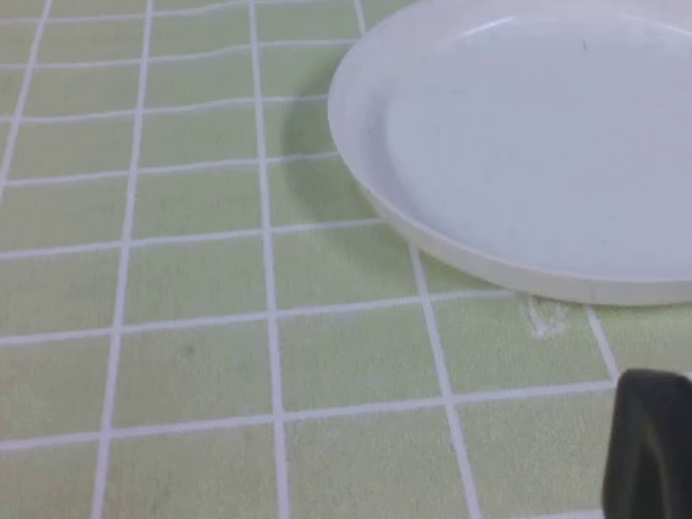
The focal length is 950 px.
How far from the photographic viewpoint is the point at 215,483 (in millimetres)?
253

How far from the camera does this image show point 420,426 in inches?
10.37

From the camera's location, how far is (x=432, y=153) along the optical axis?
1.138 feet

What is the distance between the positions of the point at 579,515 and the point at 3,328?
17.8 cm

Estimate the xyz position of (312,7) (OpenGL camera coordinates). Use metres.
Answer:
(-0.015, 0.115, -0.430)

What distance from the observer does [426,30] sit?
1.304 ft

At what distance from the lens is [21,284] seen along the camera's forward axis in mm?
310

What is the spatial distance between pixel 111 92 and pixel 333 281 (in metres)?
0.15

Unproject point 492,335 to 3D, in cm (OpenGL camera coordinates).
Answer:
(4.4, -2.3, -28.6)

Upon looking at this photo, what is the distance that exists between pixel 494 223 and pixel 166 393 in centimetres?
12.2

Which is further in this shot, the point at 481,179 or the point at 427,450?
the point at 481,179

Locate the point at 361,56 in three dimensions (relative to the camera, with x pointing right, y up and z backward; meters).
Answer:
(0.006, 0.081, -0.379)

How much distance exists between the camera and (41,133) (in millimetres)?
369

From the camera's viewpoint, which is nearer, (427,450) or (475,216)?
(427,450)

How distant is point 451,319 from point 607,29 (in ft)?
0.57

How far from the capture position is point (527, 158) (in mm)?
343

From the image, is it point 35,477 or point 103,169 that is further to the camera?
point 103,169

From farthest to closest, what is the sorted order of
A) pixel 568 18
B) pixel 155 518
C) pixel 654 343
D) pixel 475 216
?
pixel 568 18 > pixel 475 216 > pixel 654 343 > pixel 155 518

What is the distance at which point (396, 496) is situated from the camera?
24.8 cm

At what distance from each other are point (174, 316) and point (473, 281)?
0.10 m

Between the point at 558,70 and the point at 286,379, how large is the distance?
18.3cm

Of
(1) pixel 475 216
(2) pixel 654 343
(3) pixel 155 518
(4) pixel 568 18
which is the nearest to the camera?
(3) pixel 155 518

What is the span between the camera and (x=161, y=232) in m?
0.32
